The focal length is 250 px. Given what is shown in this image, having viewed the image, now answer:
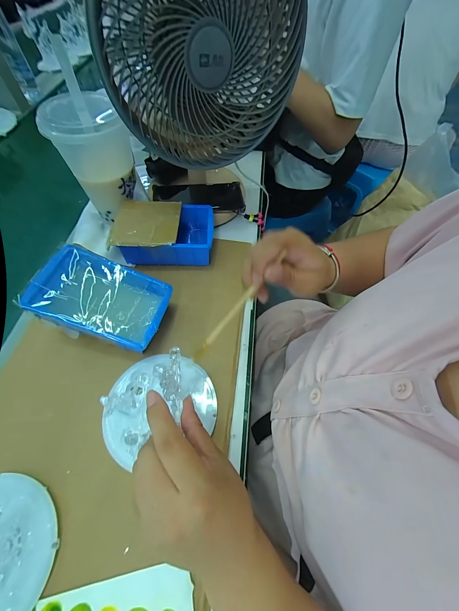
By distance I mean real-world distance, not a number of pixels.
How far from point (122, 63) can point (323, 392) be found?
430 millimetres

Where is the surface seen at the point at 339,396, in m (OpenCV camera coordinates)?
(0.089, 0.074, 0.200)

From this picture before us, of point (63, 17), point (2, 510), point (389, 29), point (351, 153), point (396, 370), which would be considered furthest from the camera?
point (63, 17)

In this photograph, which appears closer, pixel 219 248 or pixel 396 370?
pixel 396 370

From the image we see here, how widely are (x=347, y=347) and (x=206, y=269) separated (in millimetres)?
262

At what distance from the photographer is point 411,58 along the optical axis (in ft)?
2.444

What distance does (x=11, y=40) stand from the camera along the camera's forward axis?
641 millimetres

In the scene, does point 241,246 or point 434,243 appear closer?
point 434,243

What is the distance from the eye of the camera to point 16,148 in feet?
2.232

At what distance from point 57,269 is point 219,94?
11.18 inches

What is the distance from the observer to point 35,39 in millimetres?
778

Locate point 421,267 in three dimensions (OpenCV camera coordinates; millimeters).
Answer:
(173, -34, 222)

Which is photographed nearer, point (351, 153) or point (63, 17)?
point (351, 153)

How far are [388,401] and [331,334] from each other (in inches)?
3.22

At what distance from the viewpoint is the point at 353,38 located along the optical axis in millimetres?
420

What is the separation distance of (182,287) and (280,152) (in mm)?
579

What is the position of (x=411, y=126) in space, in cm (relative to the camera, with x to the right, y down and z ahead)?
(66.3, -65.4, 89.8)

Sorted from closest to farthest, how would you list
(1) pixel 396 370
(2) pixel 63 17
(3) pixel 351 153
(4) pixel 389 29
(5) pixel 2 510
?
(1) pixel 396 370, (5) pixel 2 510, (4) pixel 389 29, (3) pixel 351 153, (2) pixel 63 17

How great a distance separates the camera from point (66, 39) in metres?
0.861

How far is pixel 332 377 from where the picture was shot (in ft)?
0.705

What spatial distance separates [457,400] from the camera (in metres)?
0.155

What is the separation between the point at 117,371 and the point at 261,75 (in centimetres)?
40.7

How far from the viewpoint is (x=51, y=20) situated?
815 mm
